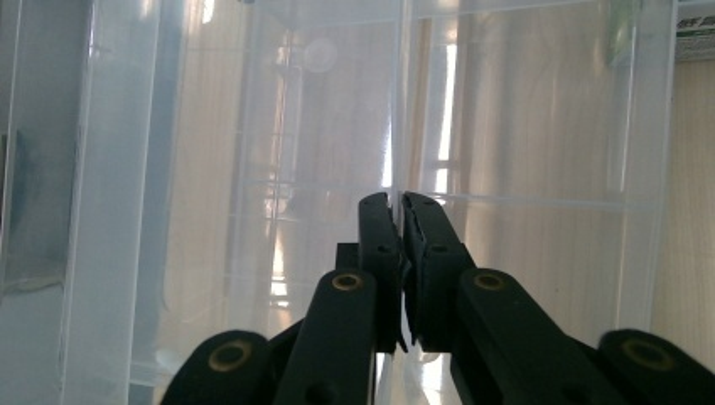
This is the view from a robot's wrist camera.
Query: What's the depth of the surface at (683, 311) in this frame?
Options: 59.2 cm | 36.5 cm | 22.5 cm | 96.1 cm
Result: 22.5 cm
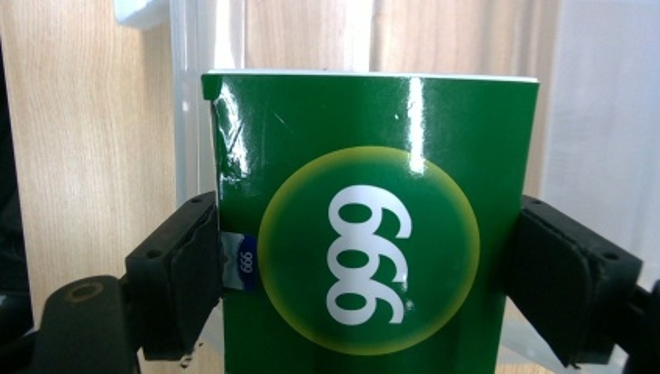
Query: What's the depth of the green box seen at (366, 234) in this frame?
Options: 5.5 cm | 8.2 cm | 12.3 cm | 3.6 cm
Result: 8.2 cm
